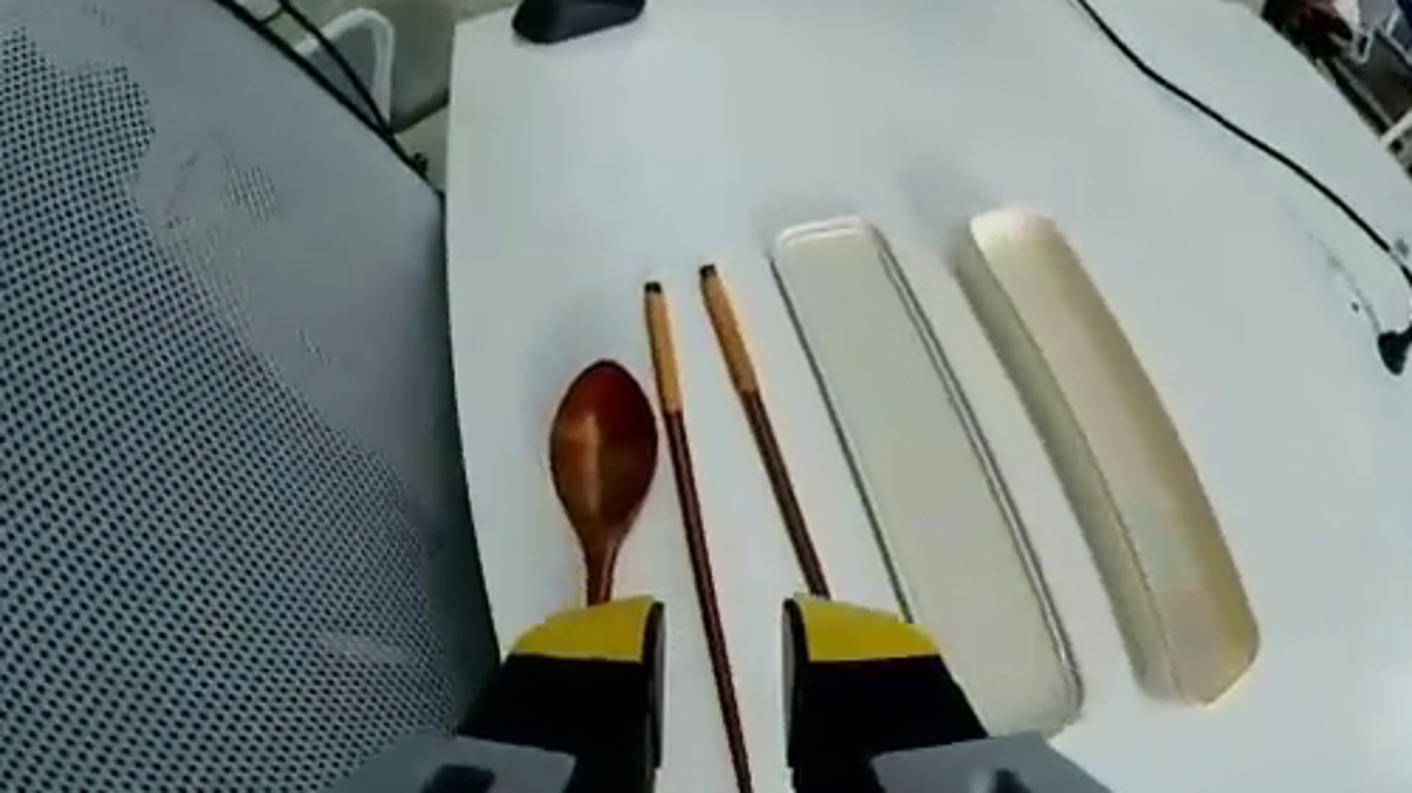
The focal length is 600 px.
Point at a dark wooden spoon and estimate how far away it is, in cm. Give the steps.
Position in the image: (602, 438)
Endpoints: (554, 482), (650, 482)
Size in pixels = 650 - 554 = 96 px
True size ≈ 3.5 cm
Distance = focal length * true size / size in pixels = 600 * 3.5 / 96 = 21.9 cm
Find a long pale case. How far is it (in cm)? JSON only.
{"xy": [941, 509], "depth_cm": 20.5}
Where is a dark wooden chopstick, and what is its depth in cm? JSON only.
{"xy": [653, 289], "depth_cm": 26.0}
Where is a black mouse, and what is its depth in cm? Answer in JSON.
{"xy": [563, 7], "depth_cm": 37.4}
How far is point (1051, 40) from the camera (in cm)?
40.2
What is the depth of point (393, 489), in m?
0.201
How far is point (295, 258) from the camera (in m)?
0.191
